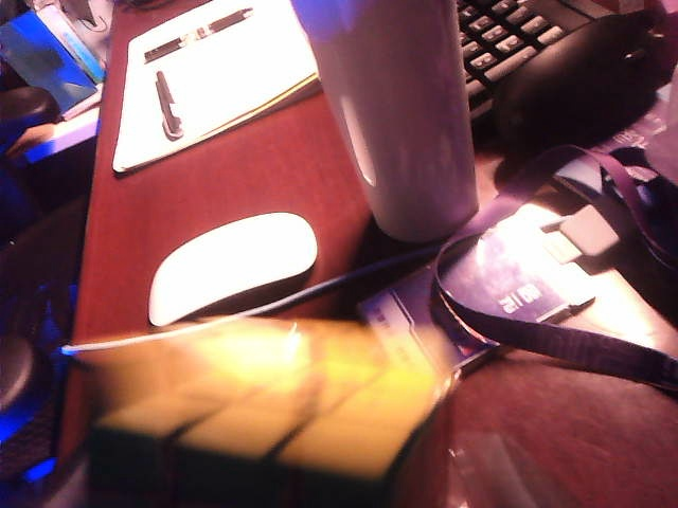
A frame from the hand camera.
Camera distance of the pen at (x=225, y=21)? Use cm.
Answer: Estimated at 57.6 centimeters.
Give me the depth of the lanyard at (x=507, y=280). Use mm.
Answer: Maybe 243 millimeters.
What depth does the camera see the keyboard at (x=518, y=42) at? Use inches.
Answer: The camera is 12.4 inches from the keyboard at (x=518, y=42).
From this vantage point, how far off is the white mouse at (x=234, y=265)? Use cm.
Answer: Close to 30.0 centimeters.
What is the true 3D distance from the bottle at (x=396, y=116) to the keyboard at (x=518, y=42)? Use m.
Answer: Straight line: 0.155 meters.
